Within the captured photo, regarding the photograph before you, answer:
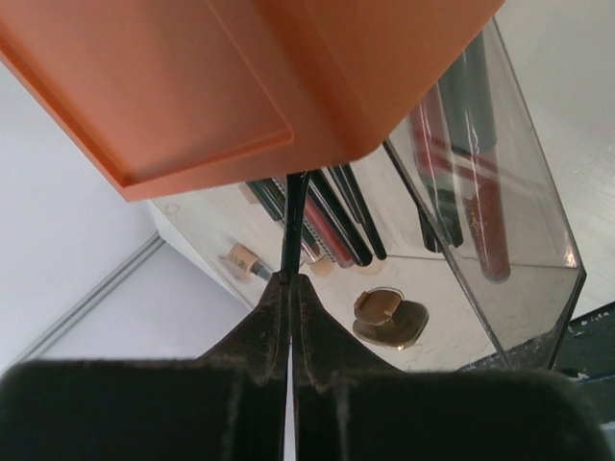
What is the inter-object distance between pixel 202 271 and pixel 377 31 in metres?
1.12

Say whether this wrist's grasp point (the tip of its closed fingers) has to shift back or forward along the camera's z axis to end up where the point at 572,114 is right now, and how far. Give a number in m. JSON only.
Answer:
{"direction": "forward", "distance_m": 0.116}

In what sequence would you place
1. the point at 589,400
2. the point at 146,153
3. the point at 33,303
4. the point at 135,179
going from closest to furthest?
the point at 146,153
the point at 135,179
the point at 589,400
the point at 33,303

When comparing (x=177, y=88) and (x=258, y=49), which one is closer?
(x=258, y=49)

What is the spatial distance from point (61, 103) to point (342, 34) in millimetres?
153

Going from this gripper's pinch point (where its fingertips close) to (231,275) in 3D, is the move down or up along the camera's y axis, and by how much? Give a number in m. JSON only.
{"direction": "down", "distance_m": 0.086}

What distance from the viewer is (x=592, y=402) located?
44.7 centimetres

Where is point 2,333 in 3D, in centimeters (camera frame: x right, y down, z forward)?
(-65.0, 22.0, 85.4)

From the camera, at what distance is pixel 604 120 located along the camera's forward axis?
0.840 ft

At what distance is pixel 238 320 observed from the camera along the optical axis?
1.09 metres

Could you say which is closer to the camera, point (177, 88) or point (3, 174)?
point (177, 88)

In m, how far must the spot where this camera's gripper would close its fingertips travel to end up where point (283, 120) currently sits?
0.08

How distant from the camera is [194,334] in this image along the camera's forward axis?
3.474 feet

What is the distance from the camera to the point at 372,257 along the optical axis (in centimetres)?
22.7

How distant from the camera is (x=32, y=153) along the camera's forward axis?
2.175 feet

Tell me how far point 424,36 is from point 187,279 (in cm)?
111.3

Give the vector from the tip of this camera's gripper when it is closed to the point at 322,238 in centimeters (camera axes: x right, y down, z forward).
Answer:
(1.4, -1.2, 8.4)

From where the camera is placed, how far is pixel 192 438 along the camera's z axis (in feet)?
0.10

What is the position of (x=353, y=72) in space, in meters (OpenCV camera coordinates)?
(0.008, -0.028, 0.073)

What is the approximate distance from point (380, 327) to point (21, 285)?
34.73 inches

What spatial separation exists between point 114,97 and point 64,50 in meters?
0.02

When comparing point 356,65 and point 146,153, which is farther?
point 146,153

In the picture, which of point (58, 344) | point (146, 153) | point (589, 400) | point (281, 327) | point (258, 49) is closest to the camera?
point (258, 49)

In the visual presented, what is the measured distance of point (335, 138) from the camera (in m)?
0.08

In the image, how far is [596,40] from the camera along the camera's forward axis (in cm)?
23.1

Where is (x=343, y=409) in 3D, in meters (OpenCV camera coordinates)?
(0.003, 0.015, 0.035)
